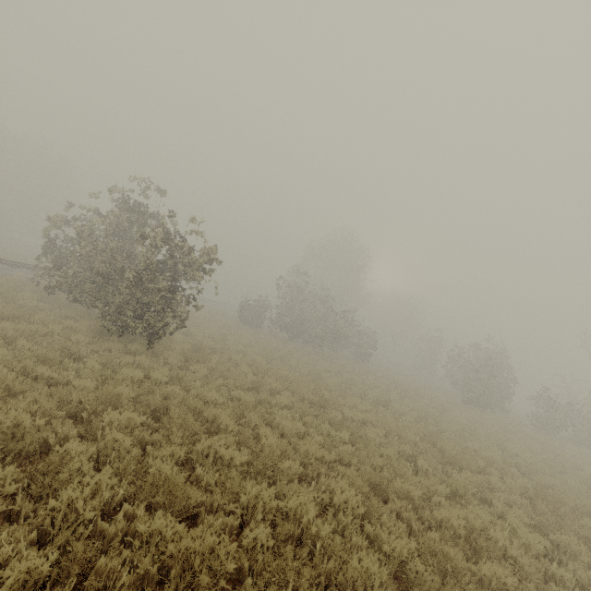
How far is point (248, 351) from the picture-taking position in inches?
721

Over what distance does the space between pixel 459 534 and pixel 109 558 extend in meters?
6.75

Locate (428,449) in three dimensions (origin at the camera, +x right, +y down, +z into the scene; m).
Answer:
(4.75, 5.51, 10.59)

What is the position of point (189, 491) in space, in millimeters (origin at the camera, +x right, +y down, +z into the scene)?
(-1700, 3154, 4750)

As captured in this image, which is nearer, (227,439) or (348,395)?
(227,439)

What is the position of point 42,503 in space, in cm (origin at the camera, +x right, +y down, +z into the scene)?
(-323, 265, 376)

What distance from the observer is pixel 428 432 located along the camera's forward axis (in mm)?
13273

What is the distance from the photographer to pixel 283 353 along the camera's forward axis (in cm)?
2175

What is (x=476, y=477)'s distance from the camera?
976 cm

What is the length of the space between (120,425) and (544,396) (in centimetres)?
3083

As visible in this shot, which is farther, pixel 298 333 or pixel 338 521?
pixel 298 333

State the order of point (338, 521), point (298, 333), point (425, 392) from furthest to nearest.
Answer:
1. point (298, 333)
2. point (425, 392)
3. point (338, 521)

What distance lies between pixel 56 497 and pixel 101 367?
519 centimetres

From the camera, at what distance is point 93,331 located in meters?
11.7

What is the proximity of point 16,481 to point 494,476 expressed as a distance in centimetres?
1209

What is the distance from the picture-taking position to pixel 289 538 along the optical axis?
4676 mm

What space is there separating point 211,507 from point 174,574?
1451mm

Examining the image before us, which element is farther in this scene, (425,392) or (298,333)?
(298,333)

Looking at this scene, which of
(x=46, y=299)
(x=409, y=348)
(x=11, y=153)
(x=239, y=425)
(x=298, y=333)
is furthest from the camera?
(x=409, y=348)

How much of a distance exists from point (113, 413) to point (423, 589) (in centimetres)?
588

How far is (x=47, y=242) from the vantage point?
583 inches

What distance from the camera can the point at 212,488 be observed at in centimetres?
488
